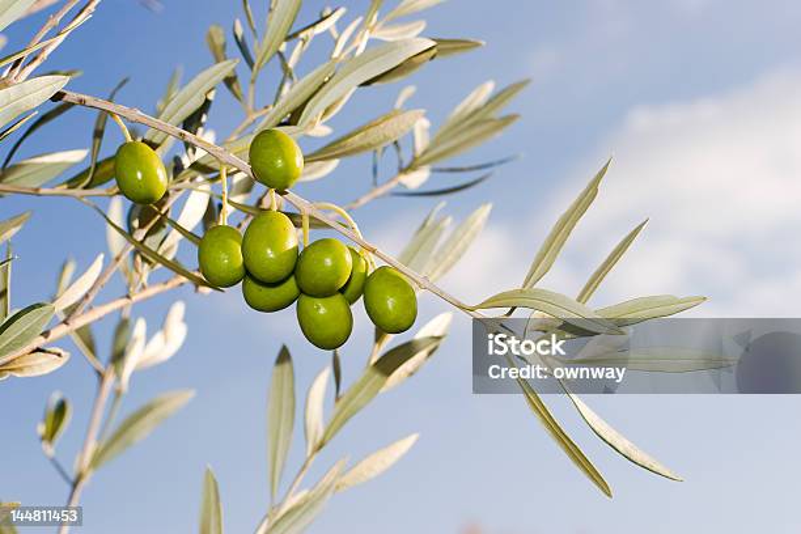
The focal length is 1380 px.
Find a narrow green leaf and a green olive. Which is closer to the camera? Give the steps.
Narrow green leaf: pixel (280, 416), depth: about 53.6 cm
Green olive: pixel (270, 246), depth: about 36.5 cm
Depths: 36.5 < 53.6
Closer: green olive
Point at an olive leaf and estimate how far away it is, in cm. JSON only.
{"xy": [658, 359], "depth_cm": 40.0}
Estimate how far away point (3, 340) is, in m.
0.410
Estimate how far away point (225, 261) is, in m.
0.374
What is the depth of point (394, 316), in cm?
36.6
